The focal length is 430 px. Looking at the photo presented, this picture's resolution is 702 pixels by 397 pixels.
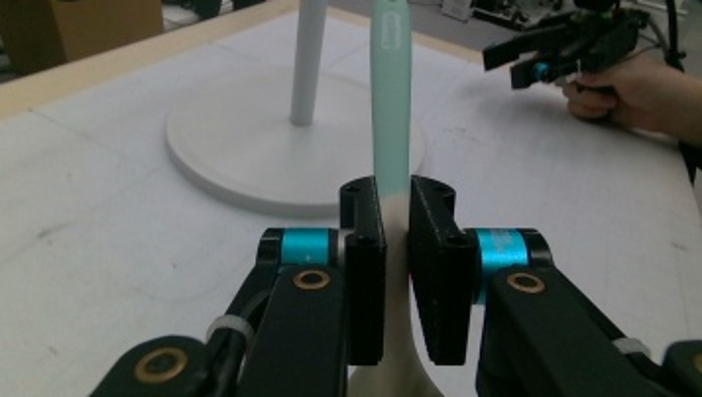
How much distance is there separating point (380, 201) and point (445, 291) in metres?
0.03

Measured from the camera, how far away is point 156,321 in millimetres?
209

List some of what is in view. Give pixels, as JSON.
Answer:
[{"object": "spoon", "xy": [388, 95]}]

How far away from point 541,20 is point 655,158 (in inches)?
7.15

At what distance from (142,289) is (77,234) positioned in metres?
0.06

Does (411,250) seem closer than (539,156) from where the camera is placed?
Yes

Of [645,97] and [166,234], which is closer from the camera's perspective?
[166,234]

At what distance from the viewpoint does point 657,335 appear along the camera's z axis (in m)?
0.25

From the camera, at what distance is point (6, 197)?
0.839ft

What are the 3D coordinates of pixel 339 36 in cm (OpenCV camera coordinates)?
(-1.6, -21.6, 56.4)

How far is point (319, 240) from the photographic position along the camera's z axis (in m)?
0.08

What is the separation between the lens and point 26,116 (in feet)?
1.05

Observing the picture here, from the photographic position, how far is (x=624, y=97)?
0.42 m

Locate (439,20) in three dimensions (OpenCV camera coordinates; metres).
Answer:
(0.618, -1.244, 2.954)

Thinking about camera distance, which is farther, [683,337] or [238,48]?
[238,48]

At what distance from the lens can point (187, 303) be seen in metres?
0.22

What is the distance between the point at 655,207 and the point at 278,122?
32.5cm

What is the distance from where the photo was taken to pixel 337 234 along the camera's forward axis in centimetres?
8.5
